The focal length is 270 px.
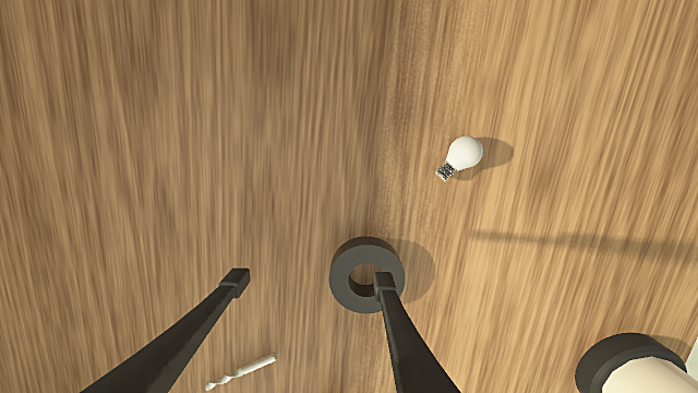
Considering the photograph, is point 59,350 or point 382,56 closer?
point 382,56

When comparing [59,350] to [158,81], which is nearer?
[158,81]

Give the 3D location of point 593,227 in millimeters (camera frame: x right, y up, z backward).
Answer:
(215, -27, -235)

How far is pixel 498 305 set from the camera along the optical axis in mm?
253

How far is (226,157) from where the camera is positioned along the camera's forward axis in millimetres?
222

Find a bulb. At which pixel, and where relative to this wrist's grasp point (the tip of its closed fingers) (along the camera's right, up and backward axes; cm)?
[460, 156], offset (10.3, 7.1, -6.1)

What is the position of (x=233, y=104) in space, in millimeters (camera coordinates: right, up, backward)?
(-91, 73, -212)

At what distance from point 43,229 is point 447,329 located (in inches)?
15.01

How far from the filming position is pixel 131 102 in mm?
212

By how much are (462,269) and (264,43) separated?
0.252 m

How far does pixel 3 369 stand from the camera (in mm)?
272

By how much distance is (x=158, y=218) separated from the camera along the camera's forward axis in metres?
0.234

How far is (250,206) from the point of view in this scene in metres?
0.231

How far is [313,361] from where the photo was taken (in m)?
0.269

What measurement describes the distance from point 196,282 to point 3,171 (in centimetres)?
18.2

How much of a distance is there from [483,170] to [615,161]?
109 millimetres

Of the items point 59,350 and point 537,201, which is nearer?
point 537,201

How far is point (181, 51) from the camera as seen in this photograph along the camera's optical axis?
203mm
